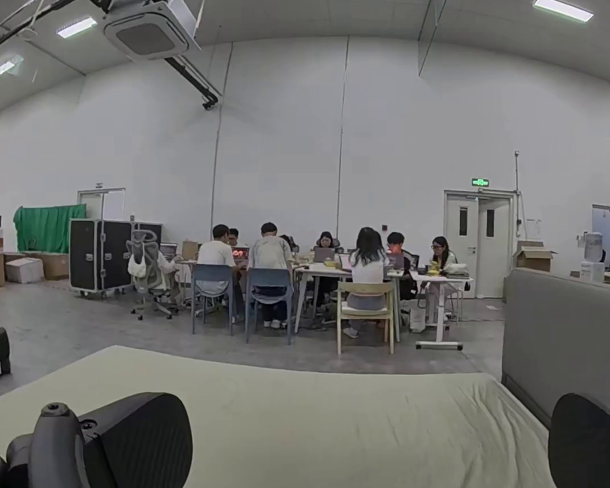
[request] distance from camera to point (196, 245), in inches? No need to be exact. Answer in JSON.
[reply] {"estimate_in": 184}
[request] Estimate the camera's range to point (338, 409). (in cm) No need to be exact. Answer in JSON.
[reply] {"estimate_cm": 107}
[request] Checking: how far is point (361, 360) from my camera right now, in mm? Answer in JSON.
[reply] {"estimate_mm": 2858}
